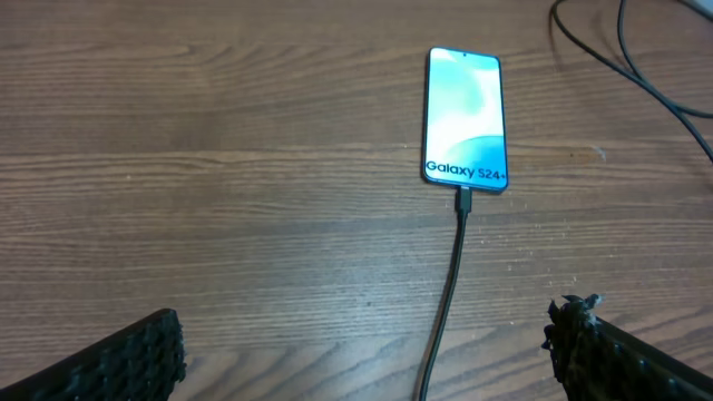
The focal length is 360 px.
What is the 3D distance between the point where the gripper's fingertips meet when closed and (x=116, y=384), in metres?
0.052

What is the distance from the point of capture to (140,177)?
290mm

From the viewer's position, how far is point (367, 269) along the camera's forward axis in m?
0.277

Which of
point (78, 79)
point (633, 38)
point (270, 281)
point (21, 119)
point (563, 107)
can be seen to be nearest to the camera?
point (270, 281)

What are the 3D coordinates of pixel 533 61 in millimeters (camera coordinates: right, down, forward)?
(191, -151, 391)

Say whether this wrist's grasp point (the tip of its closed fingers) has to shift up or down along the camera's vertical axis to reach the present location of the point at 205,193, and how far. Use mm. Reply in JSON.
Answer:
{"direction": "up", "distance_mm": 40}

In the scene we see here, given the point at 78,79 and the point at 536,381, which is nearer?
the point at 536,381

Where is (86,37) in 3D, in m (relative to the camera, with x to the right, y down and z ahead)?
(-0.262, -0.158, 0.346)

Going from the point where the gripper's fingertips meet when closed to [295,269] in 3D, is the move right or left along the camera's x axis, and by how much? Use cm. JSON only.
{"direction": "left", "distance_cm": 4.5}

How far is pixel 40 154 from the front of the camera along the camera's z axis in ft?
0.950

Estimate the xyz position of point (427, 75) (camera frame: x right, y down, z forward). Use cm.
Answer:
(6.9, -12.5, 35.9)

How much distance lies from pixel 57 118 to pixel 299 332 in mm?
274

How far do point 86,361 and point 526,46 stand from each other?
458mm

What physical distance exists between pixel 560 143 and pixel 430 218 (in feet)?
0.526

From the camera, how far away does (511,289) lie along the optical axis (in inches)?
11.10

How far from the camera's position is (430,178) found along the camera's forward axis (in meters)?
0.308

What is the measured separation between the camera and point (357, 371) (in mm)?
247

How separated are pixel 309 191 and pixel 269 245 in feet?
0.182

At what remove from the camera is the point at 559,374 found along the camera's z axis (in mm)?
92

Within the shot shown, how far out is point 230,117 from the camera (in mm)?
322

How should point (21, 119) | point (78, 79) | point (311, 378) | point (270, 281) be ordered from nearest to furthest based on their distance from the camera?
point (311, 378) → point (270, 281) → point (21, 119) → point (78, 79)

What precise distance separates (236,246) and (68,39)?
27.3 cm

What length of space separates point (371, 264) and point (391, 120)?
13.9cm

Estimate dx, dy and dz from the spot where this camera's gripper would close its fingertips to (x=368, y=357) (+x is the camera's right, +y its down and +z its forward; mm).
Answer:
(8, 75, 156)

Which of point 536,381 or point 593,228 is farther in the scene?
point 593,228

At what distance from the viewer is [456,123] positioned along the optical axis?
0.335 metres

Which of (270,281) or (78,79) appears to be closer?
(270,281)
